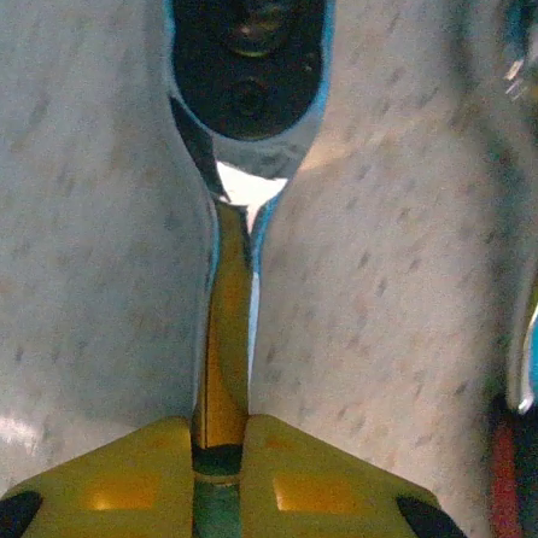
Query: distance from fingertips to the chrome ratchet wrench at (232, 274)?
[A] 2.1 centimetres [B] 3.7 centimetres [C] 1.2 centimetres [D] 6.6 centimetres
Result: [B]
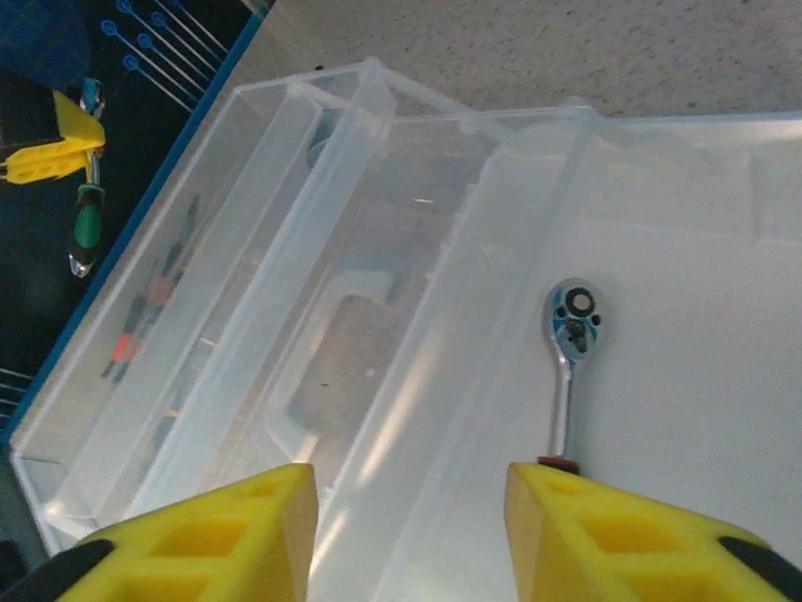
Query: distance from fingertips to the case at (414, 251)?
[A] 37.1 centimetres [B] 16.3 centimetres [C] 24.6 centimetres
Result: [C]
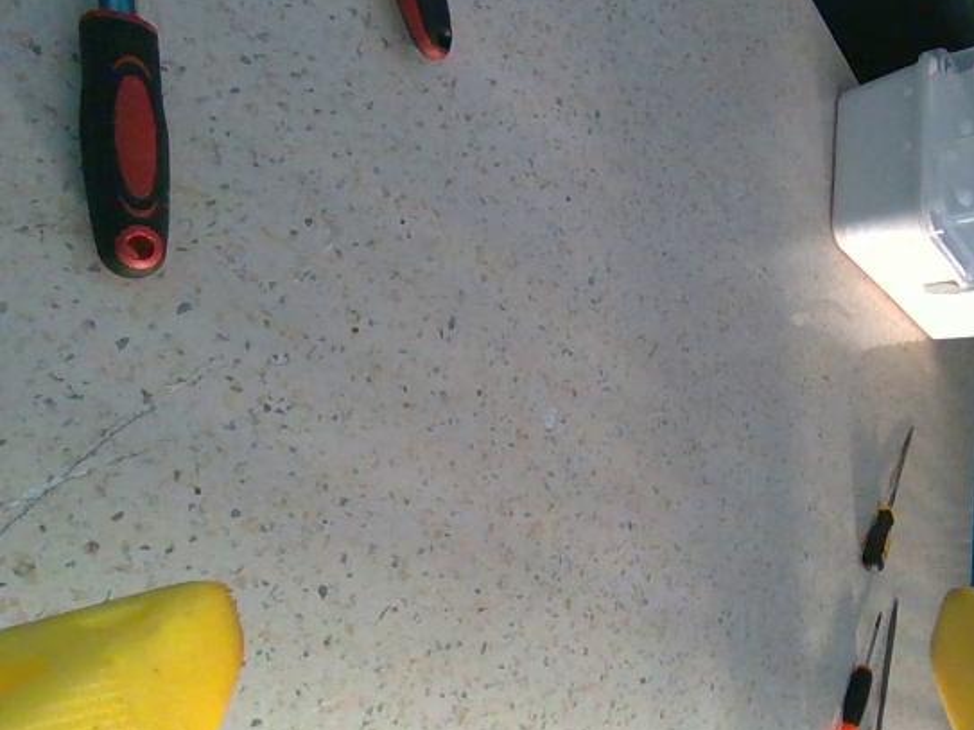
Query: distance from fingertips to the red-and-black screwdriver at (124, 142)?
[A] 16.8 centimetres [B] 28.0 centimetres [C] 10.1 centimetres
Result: [A]
